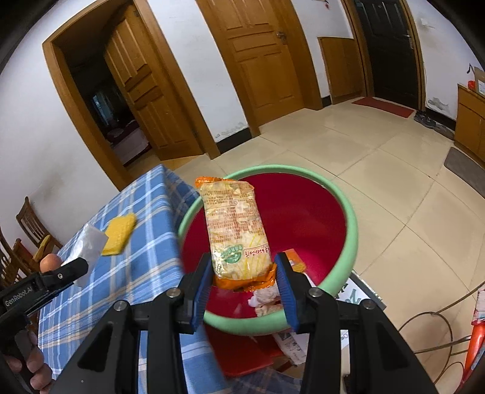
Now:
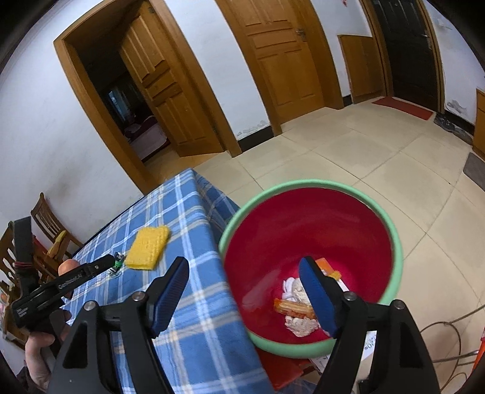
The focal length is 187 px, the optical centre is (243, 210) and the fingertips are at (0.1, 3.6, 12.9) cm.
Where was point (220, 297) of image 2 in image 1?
[172, 272]
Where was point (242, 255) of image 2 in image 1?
[204, 241]
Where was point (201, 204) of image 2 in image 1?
[165, 194]
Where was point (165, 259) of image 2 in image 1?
[130, 243]
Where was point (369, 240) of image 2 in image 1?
[334, 227]
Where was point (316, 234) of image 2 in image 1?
[284, 223]
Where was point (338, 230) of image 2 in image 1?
[302, 217]
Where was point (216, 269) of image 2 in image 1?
[171, 247]
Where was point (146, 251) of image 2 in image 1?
[114, 237]
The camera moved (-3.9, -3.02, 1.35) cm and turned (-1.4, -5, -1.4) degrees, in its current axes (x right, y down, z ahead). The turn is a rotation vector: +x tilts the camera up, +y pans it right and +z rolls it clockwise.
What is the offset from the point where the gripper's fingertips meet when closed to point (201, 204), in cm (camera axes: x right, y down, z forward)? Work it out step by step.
Match in image 1: (165, 194)
Lens distortion: too large to triangulate
Depth ≈ 31.4 cm
Right of the camera ≈ -7.2 cm
Down from the camera ≈ -1.1 cm
Offset = (right, down, depth) − fingertips = (-7.2, -1.1, 31.4) − (0.1, 3.6, 12.9) = (-7.3, -4.7, 18.5) cm
If I closed now, would that point be between the fingertips? no
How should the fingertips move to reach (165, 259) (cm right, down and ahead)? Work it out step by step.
Match in image 1: (130, 243)
Lens distortion: large, but it mostly cancels out here
Corrected for the turn = (130, 243) rotated by (1.4, 5, 1.4) degrees = (151, 234)
Disparity in y = 234 − 259 = -25 px
Pixels from centre = 234 − 210 = 24 px
Depth = (focal length × move down − pixels from centre × move ahead) ÷ disparity = (187 × (-3.02) − 24 × 1.35) ÷ (-25) = (-564.74 − 32.4) ÷ (-25) = -597.14 ÷ (-25) = 23.9 cm
Right of the camera ≈ -10.8 cm
Down from the camera ≈ 6.8 cm
Offset = (right, down, depth) − fingertips = (-10.8, 6.8, 23.9) − (0.1, 3.6, 12.9) = (-10.9, 3.2, 11.0) cm
If I closed now, would that point be between the fingertips? no
